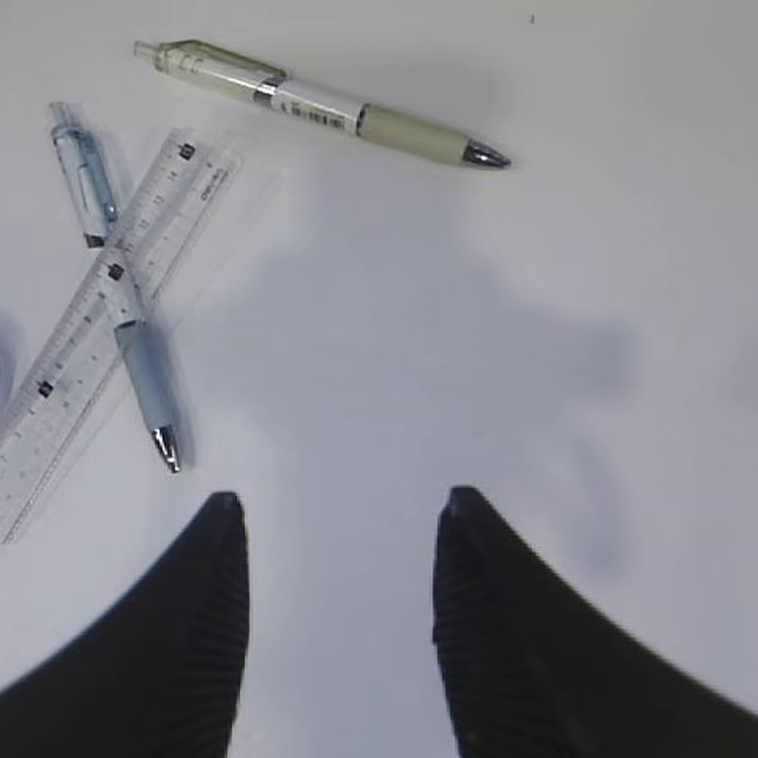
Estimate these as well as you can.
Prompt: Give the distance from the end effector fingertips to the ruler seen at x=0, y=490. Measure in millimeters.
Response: 207 mm

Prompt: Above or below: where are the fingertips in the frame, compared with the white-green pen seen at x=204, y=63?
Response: Below

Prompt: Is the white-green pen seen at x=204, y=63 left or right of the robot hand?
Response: Left

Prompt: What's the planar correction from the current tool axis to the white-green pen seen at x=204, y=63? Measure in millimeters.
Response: Left: 44 mm / up: 50 mm

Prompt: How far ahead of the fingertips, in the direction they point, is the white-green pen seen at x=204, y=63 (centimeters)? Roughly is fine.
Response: 21 cm

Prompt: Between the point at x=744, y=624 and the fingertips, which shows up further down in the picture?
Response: The point at x=744, y=624

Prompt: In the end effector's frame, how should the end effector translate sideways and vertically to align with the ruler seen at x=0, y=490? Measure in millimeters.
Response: Left: 120 mm / down: 92 mm

